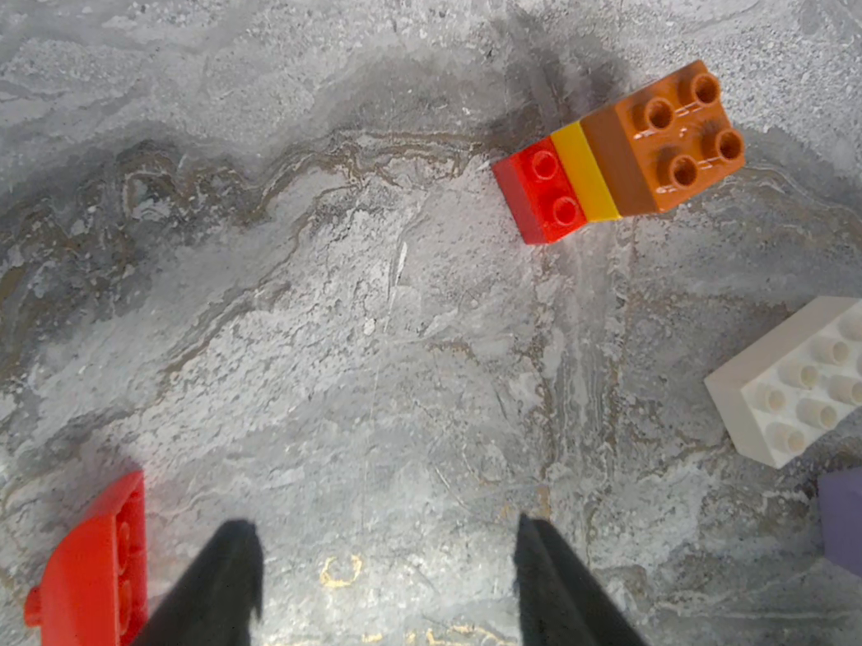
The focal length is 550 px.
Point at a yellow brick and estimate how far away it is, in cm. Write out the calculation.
Location: (569, 138)
Edges: (564, 127), (604, 220)
Apparent span = √((604 − 564)² + (220 − 127)²) = 101 px
Actual span ≈ 3.1 cm
Depth = focal length × actual span / apparent span = 550 × 3.1 / 101 = 16.9 cm
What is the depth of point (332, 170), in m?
0.193
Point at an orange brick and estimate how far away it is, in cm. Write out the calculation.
Location: (662, 138)
Edges: (640, 90), (693, 195)
Apparent span = √((693 − 640)² + (195 − 90)²) = 118 px
Actual span ≈ 3.2 cm
Depth = focal length × actual span / apparent span = 550 × 3.2 / 118 = 14.9 cm
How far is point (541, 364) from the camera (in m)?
0.204
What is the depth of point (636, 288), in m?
0.212
